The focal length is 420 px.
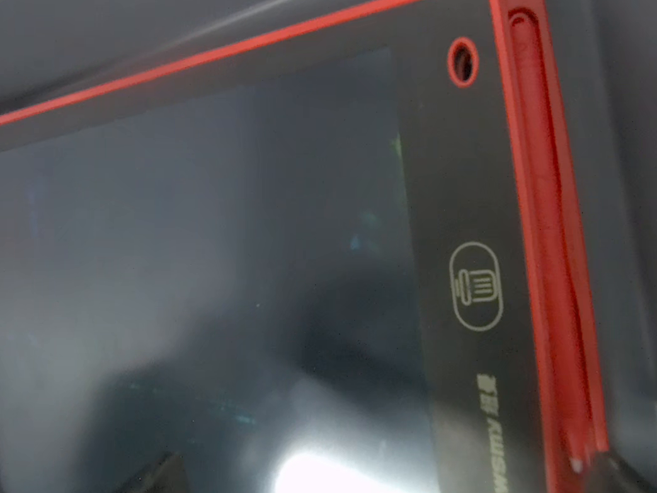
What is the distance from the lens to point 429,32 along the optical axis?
99mm

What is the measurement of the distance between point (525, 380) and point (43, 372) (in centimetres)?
15.9

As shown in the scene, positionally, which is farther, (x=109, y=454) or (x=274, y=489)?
(x=109, y=454)

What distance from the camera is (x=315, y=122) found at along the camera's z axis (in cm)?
11.7

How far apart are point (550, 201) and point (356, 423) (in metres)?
0.074

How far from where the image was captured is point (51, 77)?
17.3 cm

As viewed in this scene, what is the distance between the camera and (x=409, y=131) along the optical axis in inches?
4.07

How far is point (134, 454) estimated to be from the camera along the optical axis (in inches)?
5.92

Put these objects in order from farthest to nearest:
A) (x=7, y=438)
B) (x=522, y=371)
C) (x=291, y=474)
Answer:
(x=7, y=438)
(x=291, y=474)
(x=522, y=371)

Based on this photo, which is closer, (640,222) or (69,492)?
(640,222)

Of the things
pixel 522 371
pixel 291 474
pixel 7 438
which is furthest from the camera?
pixel 7 438

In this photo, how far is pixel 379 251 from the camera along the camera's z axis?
11.0 centimetres

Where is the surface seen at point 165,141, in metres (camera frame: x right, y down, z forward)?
(-0.050, -0.031, 0.142)

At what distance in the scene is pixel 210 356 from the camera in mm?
136

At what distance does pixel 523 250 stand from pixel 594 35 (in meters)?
0.060

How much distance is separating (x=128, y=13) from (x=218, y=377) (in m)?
0.113

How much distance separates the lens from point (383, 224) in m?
0.109

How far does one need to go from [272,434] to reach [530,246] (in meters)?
0.087

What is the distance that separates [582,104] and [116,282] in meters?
0.152

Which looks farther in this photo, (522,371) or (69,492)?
(69,492)

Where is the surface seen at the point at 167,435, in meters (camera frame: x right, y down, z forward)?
(-0.049, 0.055, 0.144)

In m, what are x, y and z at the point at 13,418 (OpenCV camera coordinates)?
(-0.109, 0.057, 0.170)

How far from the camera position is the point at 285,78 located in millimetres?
118
